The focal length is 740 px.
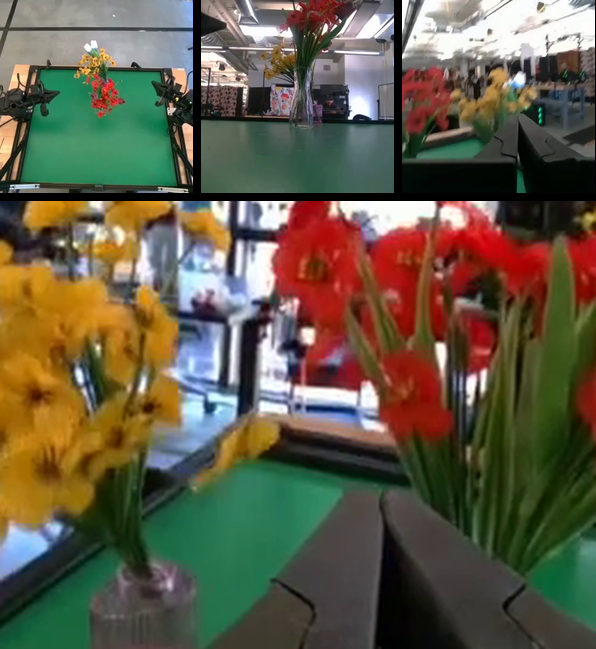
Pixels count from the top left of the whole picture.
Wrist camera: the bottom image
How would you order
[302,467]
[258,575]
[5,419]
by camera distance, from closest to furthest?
1. [5,419]
2. [258,575]
3. [302,467]

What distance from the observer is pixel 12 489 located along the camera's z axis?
277 mm

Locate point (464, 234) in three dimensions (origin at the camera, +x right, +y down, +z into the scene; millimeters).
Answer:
(67, -76, 292)

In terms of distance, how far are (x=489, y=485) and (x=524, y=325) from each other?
6.4 centimetres

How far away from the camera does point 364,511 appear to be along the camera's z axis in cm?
9.3

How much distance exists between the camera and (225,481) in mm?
786

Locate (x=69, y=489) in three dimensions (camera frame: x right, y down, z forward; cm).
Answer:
(-8.8, 2.5, 28.9)

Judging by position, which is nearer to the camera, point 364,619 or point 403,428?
point 364,619

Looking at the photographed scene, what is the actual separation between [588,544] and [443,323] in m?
0.487

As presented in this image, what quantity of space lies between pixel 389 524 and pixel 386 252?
0.745 feet

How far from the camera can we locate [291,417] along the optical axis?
96.2 centimetres

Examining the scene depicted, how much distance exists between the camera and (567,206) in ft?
1.892

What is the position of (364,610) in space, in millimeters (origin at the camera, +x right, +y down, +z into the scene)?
(6, 17, 69)

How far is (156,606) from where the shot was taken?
16.73 inches

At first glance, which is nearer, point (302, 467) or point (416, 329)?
point (416, 329)

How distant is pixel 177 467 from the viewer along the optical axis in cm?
76.1

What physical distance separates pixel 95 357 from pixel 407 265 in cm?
13.6

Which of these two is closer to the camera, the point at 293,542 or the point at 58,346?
the point at 58,346

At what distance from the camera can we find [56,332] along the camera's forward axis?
0.313 meters

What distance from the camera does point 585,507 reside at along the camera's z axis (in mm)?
282

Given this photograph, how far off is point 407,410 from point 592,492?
76mm

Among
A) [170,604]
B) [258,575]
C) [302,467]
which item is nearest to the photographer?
[170,604]

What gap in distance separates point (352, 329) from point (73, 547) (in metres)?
0.393
